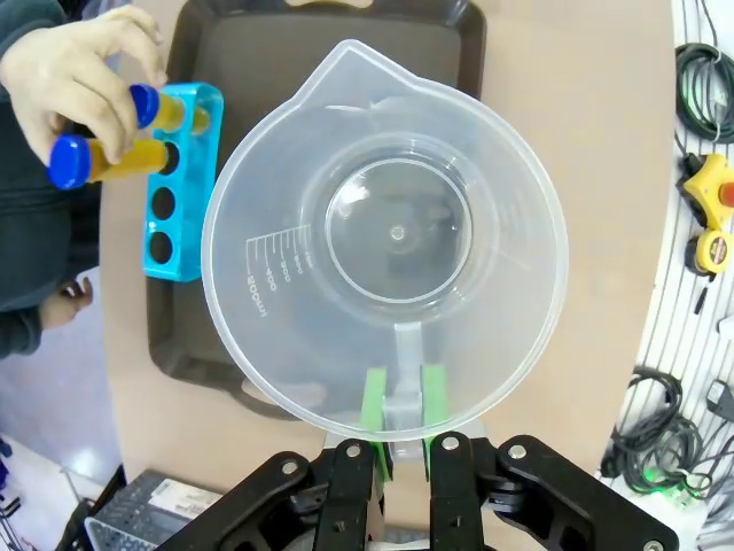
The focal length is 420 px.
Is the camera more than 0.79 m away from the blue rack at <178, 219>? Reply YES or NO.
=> NO
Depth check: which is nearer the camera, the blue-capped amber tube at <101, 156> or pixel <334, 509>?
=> pixel <334, 509>
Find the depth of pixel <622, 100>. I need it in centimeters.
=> approximately 32.7 cm
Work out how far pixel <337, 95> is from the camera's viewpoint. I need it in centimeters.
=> approximately 10.3 cm
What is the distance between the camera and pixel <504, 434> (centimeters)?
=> approximately 40.6 cm
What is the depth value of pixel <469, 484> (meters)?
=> approximately 0.086 m
